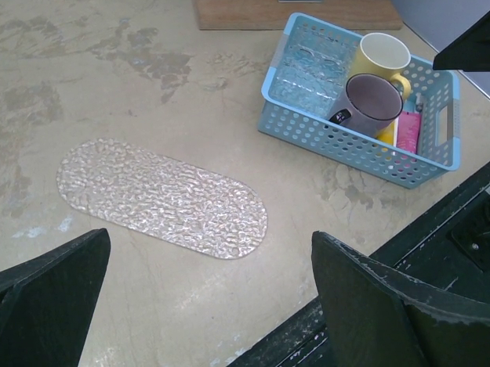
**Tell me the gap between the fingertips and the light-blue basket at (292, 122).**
About 373 mm.

